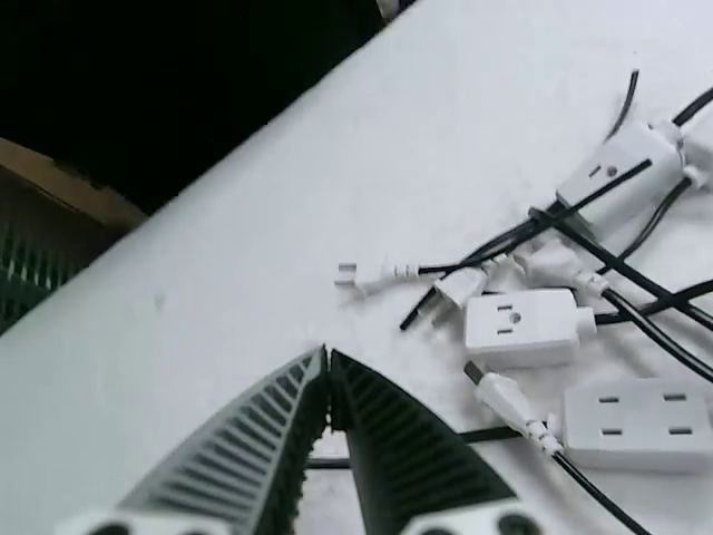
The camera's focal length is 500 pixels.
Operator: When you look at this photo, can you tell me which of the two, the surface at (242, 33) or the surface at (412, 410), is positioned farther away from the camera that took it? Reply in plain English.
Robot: In this photo, of the surface at (242, 33) and the surface at (412, 410), the more distant one is the surface at (242, 33).
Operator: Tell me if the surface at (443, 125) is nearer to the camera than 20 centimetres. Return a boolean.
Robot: False
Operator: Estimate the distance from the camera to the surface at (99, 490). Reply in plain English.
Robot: Along the camera's viewing axis, the surface at (99, 490) is 32.3 centimetres out.
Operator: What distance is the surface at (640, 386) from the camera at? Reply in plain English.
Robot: From the viewpoint of this photo, the surface at (640, 386) is 18.4 centimetres away.
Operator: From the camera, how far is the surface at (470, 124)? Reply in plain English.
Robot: The surface at (470, 124) has a depth from the camera of 32.4 centimetres.
